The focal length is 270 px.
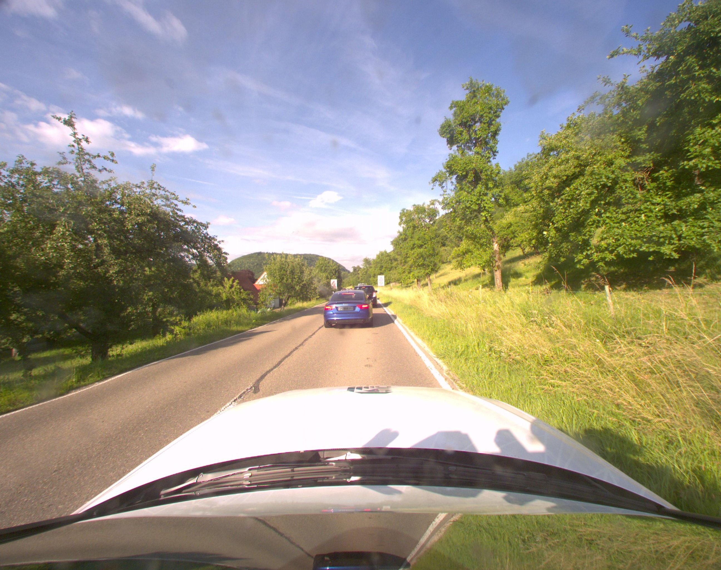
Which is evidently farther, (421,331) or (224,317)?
(224,317)

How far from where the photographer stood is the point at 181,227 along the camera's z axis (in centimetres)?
1122

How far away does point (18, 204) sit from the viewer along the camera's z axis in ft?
25.0

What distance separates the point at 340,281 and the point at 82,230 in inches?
2146

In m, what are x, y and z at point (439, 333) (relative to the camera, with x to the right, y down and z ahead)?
(2.05, 1.38, 7.46)

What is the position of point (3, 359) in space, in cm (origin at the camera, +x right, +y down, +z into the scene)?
(-946, 195, 704)

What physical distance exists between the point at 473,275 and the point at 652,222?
2524 centimetres

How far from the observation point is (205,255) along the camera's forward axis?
503 inches

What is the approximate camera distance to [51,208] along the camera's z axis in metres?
8.04

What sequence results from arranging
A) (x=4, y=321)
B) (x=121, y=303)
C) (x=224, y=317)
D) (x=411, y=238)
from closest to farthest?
(x=4, y=321) → (x=121, y=303) → (x=224, y=317) → (x=411, y=238)

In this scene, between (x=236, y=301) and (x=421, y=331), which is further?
(x=236, y=301)

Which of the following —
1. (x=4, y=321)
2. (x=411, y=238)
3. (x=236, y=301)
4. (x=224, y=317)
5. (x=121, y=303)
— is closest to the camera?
(x=4, y=321)

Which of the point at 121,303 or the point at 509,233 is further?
the point at 509,233

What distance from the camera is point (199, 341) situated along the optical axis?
8320mm

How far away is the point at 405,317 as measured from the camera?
1166cm

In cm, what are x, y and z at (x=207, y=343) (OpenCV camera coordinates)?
(-488, 183, 830)

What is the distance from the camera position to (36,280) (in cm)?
748

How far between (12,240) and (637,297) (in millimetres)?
17212

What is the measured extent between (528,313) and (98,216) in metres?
12.7

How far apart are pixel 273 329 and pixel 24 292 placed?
267 inches

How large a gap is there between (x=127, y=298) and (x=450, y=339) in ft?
34.3

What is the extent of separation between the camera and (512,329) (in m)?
6.40

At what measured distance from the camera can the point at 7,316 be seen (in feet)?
22.9
